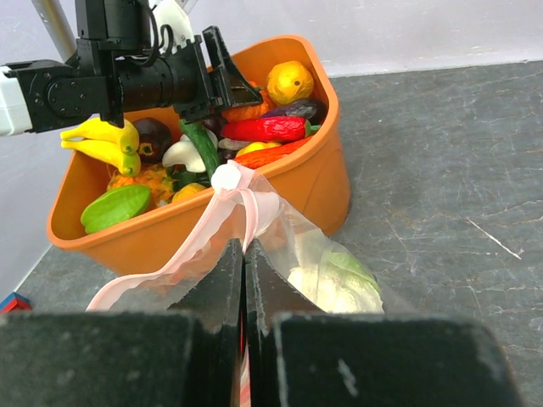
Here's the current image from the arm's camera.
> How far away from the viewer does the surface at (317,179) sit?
39.3cm
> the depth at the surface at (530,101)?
50.6cm
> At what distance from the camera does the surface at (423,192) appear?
47.5cm
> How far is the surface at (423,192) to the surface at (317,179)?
16.6cm
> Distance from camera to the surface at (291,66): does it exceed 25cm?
Yes
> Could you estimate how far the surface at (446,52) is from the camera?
61.6cm
